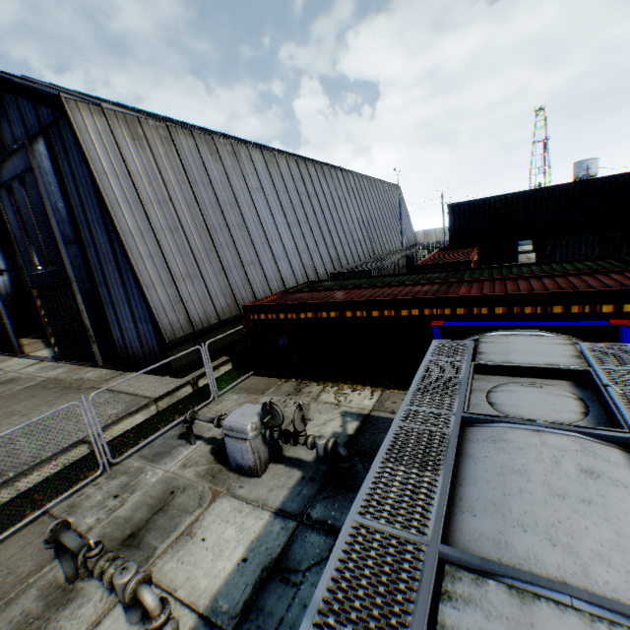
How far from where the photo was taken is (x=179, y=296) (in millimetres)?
13414

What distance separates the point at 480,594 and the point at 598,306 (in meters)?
7.84

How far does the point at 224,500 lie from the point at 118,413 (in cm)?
589

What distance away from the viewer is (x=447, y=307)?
8.66 metres

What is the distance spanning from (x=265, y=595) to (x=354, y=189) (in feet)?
113

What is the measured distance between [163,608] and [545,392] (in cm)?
539

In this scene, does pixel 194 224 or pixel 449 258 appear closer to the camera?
pixel 194 224

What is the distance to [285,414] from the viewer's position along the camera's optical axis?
9672mm

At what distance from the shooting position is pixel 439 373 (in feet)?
14.4

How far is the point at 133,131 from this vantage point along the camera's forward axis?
44.2 feet

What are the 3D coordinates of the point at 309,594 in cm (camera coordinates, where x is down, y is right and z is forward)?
(413, -8, 466)

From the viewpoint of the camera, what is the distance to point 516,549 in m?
1.98

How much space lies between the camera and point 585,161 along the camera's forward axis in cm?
6488

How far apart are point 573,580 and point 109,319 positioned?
669 inches

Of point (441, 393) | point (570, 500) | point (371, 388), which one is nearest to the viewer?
point (570, 500)

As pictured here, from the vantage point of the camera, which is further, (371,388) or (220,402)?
(220,402)

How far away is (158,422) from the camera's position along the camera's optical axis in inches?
420

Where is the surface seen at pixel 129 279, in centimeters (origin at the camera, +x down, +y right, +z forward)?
(-149, -767, 1302)

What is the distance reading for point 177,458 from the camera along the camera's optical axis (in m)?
8.38

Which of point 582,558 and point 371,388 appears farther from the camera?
point 371,388

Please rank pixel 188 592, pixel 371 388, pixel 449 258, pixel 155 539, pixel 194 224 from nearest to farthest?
pixel 188 592 → pixel 155 539 → pixel 371 388 → pixel 194 224 → pixel 449 258

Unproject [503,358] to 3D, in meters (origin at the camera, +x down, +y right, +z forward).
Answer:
(0.63, 2.72, 4.54)

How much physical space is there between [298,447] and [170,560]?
11.2ft
